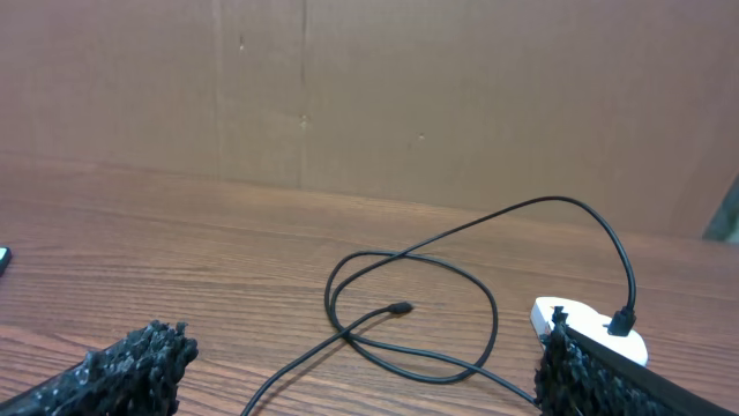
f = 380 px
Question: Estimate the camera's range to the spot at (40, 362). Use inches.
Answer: Depth: 12 in.

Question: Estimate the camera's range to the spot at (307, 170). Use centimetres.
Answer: 64 cm.

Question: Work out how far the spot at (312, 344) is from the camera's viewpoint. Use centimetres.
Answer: 33 cm.

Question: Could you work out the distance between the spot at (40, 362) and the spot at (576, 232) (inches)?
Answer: Estimated: 26 in.

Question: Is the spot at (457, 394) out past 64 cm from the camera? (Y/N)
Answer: N

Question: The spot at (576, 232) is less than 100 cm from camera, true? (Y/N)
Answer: Y

